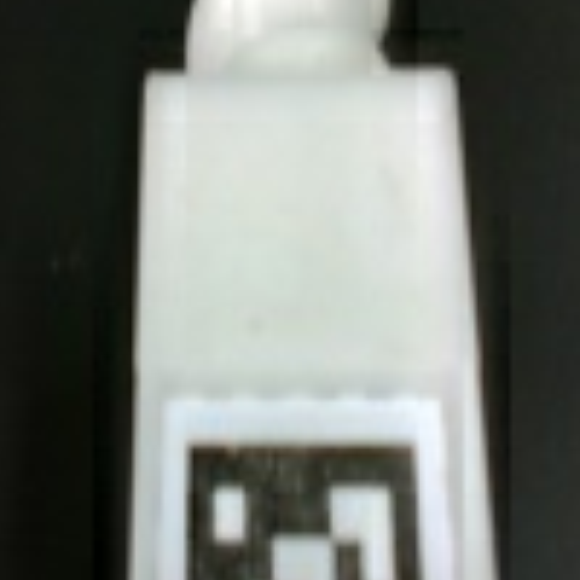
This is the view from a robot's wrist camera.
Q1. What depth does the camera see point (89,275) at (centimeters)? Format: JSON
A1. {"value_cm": 11.6}

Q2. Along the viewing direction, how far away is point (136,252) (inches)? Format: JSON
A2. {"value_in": 4.6}

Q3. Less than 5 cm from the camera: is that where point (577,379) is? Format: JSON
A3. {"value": false}

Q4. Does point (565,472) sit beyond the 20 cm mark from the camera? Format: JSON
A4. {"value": false}

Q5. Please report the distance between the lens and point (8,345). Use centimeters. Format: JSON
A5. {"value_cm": 11.2}

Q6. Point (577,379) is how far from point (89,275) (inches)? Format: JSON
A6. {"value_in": 2.5}

